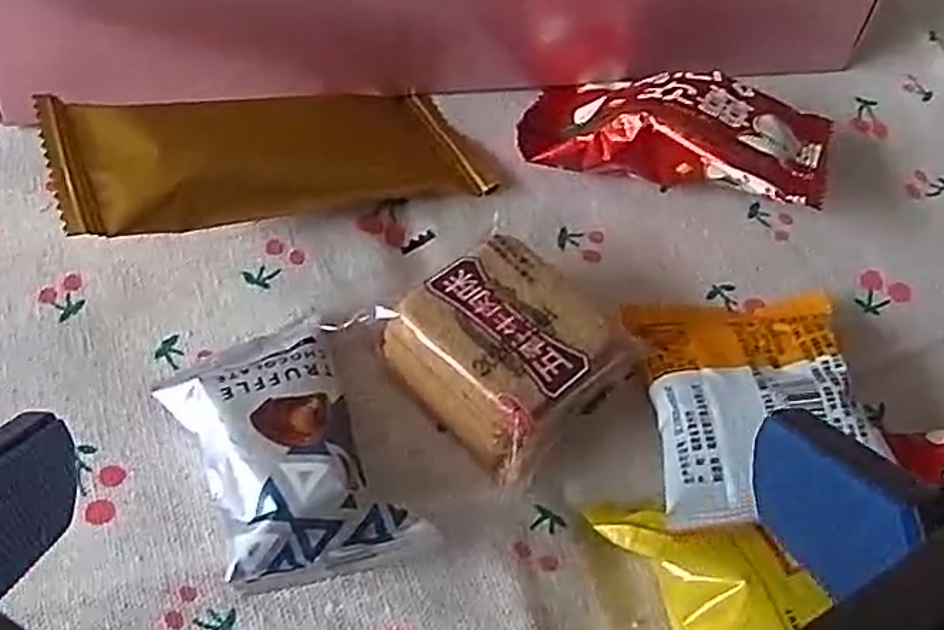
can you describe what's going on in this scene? several wrapped snacks are spread out on a pale cloth with a cherry pattern, with a pink box behind them. the wrappers come in different colours, and one is clear with a tan block of food inside. dark and blue gripper fingers poke in from the left and right edges.
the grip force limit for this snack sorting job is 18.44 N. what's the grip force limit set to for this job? the grip force limit is set to 18.44 N.
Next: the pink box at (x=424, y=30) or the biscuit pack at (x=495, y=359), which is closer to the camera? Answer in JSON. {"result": "biscuit pack"}
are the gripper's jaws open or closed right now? they're open
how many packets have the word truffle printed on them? just one
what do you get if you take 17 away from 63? 46
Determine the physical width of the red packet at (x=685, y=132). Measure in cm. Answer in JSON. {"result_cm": 2.9}
